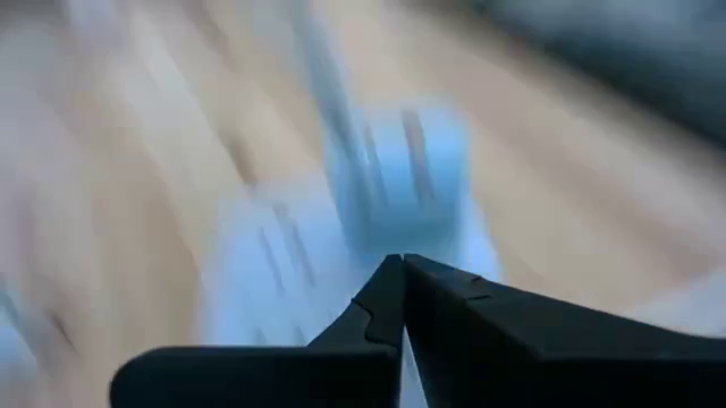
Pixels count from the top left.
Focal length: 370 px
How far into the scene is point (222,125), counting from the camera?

29.2 centimetres

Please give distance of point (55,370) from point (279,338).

10.7 centimetres

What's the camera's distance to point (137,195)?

24.8 centimetres

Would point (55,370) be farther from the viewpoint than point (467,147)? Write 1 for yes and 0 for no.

0

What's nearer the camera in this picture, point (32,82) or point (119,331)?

point (119,331)

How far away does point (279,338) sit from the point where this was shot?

18.0 centimetres

